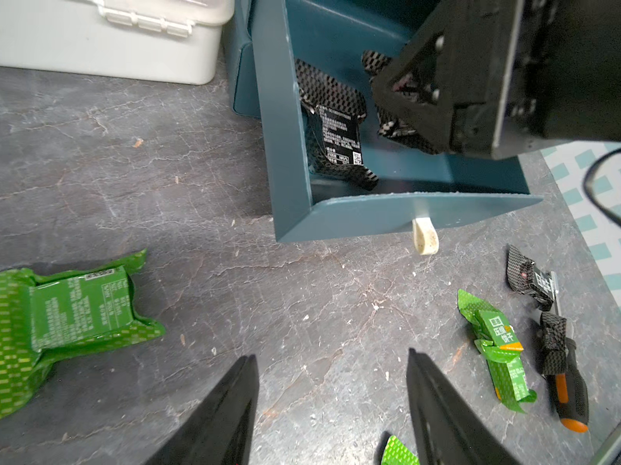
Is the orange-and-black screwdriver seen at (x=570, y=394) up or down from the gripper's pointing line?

down

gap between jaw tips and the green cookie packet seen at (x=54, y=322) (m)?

0.153 metres

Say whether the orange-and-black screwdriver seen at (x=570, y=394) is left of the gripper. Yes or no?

no

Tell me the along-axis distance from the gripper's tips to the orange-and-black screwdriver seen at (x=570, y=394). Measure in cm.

11.8 centimetres

